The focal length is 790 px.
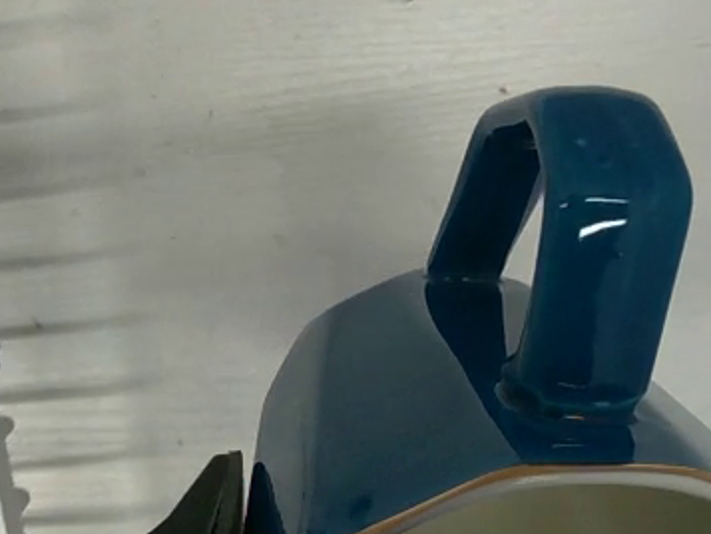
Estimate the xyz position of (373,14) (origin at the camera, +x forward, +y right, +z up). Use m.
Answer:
(0.248, 0.005, 0.076)

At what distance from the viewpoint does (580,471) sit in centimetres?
8.0

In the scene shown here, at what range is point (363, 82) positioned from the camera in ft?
0.82

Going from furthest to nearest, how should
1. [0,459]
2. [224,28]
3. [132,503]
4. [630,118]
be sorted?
[132,503]
[224,28]
[0,459]
[630,118]

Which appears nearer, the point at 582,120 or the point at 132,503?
the point at 582,120

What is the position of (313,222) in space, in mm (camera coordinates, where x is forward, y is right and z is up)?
(258, -14, 14)

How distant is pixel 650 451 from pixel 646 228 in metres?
0.03

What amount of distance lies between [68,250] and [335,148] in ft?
0.31

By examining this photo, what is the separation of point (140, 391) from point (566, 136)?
217mm

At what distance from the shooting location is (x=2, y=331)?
263 mm

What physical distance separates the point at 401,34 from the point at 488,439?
0.615 feet

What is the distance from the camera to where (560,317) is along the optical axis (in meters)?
0.08

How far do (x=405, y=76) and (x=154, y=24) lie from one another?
0.08 metres

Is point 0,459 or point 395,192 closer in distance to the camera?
point 0,459

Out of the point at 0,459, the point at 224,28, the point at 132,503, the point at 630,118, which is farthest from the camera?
the point at 132,503

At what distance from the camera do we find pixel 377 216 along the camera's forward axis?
0.26m

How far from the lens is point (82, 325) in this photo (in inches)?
10.37

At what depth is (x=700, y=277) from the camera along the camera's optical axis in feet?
0.87

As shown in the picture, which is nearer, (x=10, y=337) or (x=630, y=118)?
(x=630, y=118)

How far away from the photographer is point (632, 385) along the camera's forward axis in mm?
85

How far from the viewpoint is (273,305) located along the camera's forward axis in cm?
26.3

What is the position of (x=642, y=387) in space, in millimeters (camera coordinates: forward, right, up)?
(87, 31, -13)

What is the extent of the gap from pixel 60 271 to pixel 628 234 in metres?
0.22
